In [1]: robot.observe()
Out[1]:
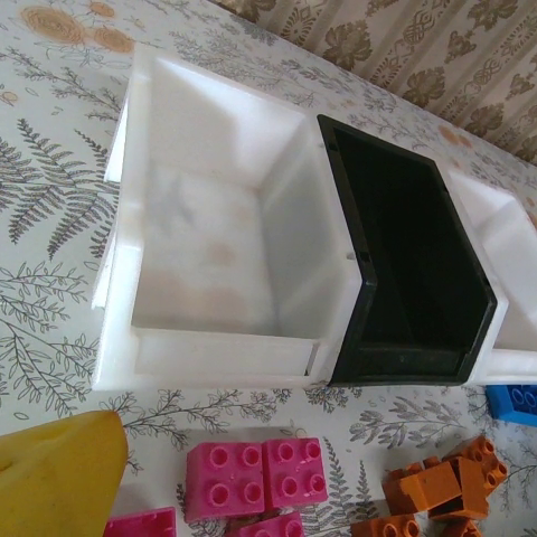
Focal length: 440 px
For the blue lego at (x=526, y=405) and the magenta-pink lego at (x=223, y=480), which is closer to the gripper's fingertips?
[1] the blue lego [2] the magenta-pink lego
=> [2] the magenta-pink lego
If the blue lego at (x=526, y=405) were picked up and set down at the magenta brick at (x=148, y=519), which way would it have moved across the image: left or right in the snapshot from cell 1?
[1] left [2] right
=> [1] left
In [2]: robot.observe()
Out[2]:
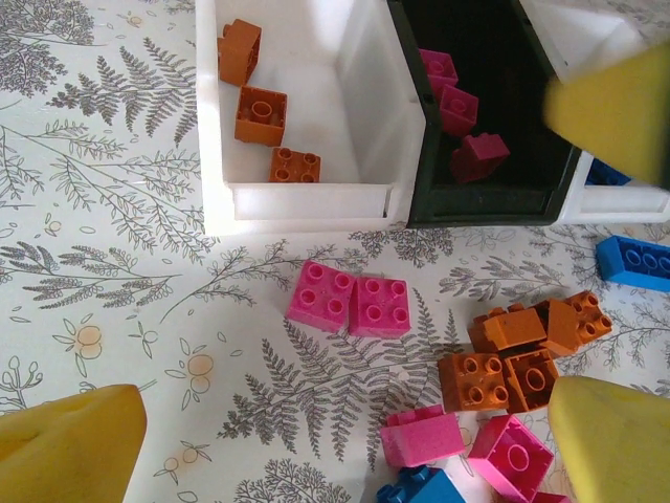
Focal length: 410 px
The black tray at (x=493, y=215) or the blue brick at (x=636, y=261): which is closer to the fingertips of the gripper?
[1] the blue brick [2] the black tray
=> [2] the black tray
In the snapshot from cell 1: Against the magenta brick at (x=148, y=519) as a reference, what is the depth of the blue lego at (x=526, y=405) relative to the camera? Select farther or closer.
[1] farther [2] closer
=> [1] farther
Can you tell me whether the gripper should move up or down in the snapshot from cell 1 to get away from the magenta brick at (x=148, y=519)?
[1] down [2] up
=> [2] up
